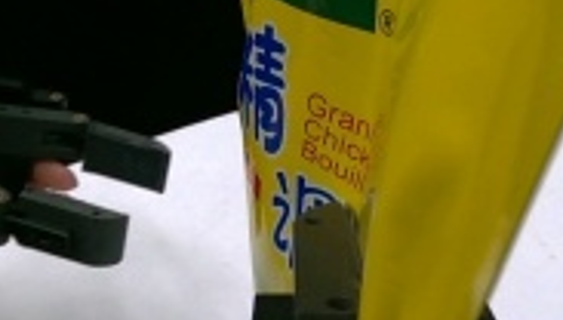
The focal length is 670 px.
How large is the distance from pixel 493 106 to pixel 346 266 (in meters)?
0.046

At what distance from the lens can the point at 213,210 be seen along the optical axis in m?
0.481

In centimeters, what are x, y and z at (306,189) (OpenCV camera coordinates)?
(0.5, 0.7, 14.7)

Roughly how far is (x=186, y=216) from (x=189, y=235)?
0.91 inches

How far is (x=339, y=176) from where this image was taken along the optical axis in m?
0.133

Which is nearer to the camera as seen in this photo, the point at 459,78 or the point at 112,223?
the point at 459,78

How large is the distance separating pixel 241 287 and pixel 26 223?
17.4 cm

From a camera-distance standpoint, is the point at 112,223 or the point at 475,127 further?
the point at 112,223

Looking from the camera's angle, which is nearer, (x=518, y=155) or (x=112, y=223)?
(x=518, y=155)

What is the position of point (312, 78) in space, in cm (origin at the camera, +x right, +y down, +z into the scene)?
(0.6, -1.6, 13.4)

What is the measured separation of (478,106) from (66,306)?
383mm

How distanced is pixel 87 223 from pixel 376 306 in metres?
0.192

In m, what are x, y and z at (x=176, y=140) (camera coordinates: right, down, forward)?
(-0.091, -0.016, 0.593)

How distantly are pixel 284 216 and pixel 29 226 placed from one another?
0.129 metres

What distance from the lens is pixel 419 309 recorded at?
0.066 metres

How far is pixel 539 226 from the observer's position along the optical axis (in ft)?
1.379

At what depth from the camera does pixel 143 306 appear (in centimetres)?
39.1

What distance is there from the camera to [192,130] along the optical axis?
24.00 inches

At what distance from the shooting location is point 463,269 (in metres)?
0.060

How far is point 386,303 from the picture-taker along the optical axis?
2.75 inches

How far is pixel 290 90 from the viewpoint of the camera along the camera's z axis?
0.144m
